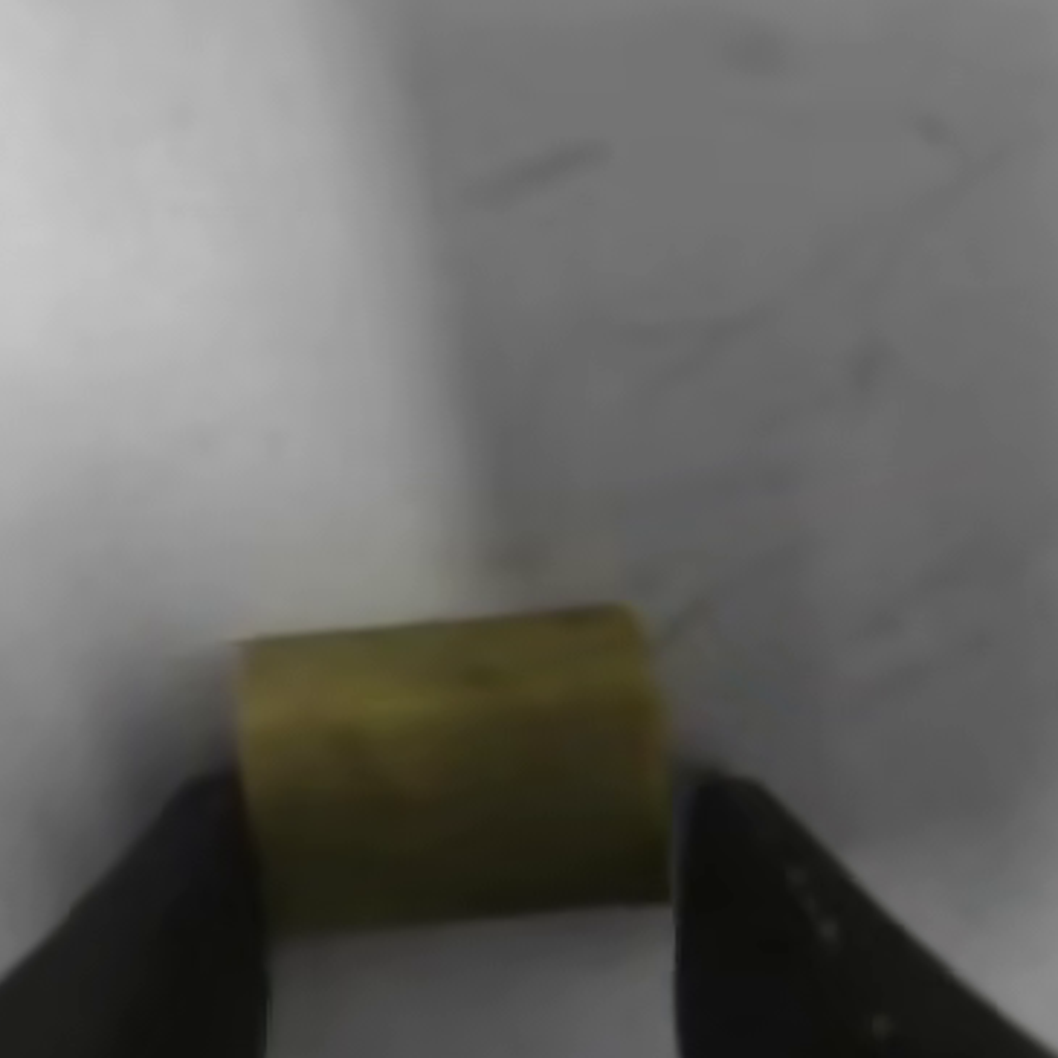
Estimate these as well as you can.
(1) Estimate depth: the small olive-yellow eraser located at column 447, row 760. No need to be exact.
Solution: Estimated at 0.11 meters.
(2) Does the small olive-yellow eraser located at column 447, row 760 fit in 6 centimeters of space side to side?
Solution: yes
